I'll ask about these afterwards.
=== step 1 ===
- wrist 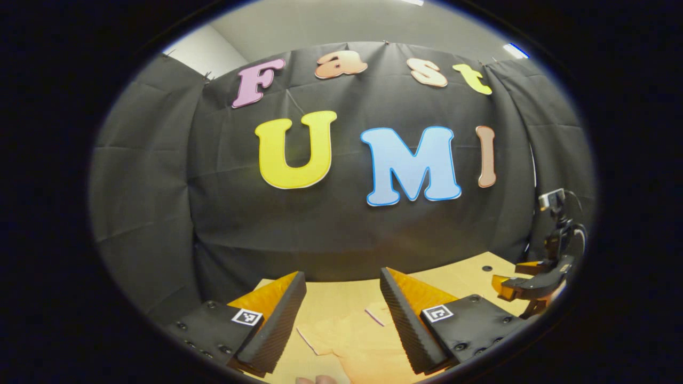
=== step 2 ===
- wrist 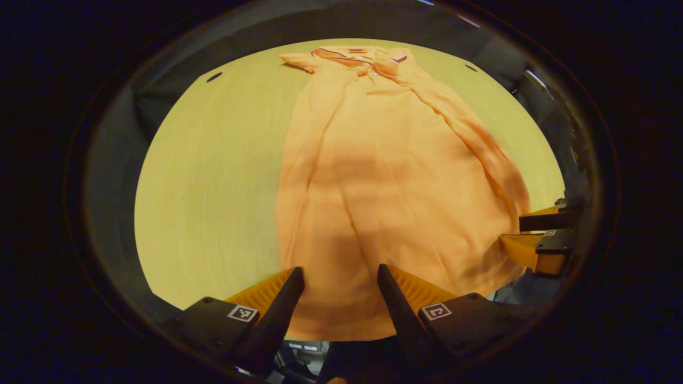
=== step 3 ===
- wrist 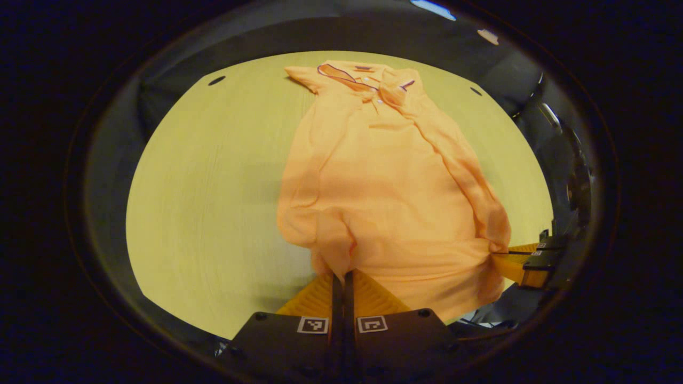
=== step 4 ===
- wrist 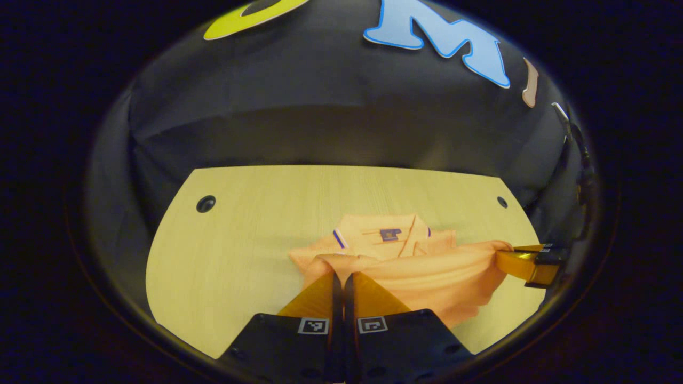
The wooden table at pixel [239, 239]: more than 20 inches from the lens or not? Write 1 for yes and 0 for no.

0

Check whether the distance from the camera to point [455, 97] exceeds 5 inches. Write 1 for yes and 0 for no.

1

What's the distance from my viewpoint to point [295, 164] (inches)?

approx. 17.4 inches

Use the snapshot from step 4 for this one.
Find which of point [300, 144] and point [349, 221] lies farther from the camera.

point [300, 144]

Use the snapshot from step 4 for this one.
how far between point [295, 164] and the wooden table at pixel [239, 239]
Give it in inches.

approx. 10.4 inches

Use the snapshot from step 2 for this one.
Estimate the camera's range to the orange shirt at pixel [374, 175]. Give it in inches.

approx. 6.2 inches

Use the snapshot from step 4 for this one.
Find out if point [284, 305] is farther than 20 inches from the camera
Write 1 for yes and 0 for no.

0

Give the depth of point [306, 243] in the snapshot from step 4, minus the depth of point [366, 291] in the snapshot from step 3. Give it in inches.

7.5 inches

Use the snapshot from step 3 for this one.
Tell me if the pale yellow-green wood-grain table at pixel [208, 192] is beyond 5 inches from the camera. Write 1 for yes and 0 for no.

1

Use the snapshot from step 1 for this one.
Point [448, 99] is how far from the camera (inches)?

approx. 25.9 inches

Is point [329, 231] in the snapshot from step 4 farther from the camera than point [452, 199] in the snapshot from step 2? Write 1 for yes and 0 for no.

1

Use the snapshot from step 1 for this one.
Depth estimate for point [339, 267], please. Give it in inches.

approx. 26.1 inches

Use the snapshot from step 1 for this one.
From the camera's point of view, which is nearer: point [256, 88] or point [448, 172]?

point [448, 172]

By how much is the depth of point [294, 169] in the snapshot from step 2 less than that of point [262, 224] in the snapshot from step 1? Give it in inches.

20.1 inches

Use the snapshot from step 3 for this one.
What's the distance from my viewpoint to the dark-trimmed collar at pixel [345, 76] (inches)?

approx. 9.9 inches

